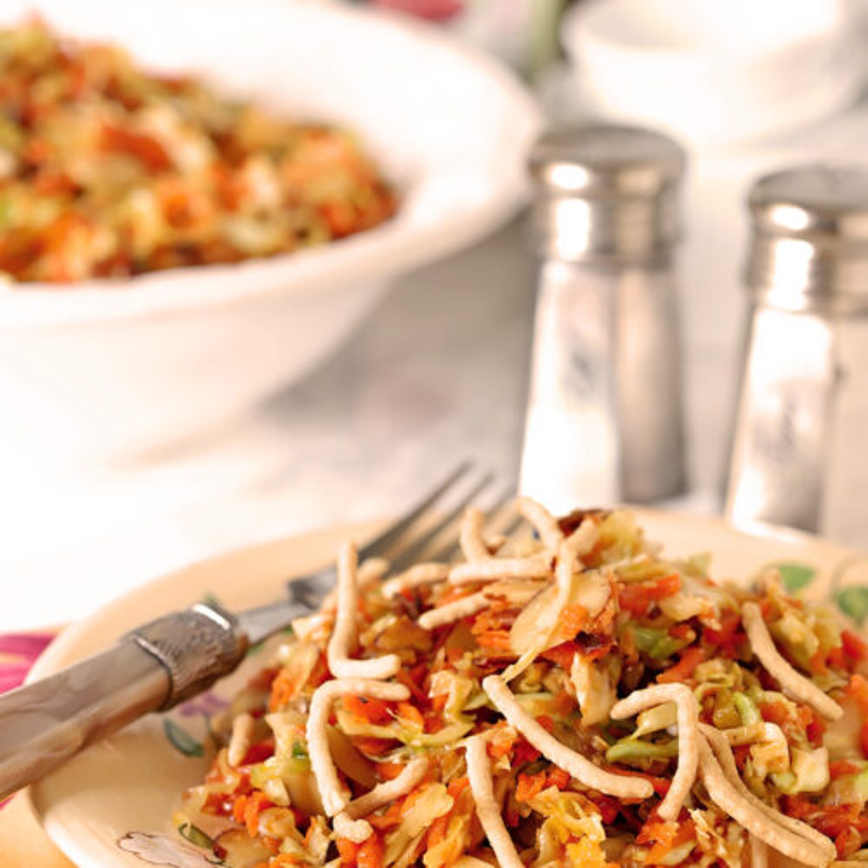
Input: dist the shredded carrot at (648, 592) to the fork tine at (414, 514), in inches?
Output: 3.5
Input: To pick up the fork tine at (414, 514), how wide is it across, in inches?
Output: 0.1
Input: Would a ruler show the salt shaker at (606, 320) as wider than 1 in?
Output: yes
